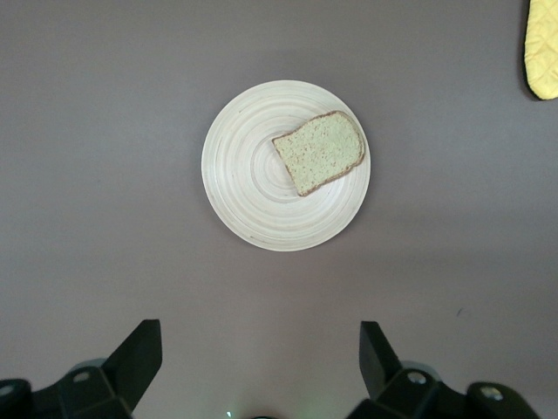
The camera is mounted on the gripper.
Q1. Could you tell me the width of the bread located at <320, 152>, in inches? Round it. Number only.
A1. 6

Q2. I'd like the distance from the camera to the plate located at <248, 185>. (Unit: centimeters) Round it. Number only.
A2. 64

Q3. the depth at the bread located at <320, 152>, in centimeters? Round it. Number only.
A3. 60

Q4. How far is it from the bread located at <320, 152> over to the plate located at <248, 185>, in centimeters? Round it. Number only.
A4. 15

